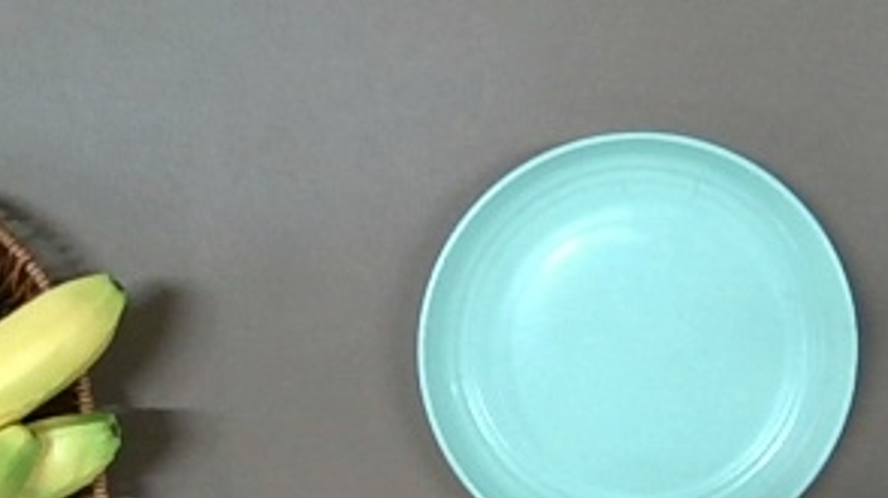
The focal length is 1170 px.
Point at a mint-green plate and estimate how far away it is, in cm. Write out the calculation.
Pixel: (635, 321)
Edge pixels: (421, 350), (856, 350)
Size in the image = 856 − 421 = 435 px
True size ≈ 19.8 cm
Distance = focal length × true size ÷ size in the image = 1170 × 19.8 ÷ 435 = 53.3 cm
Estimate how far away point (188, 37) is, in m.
0.535
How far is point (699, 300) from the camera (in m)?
0.544
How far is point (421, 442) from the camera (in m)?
0.568
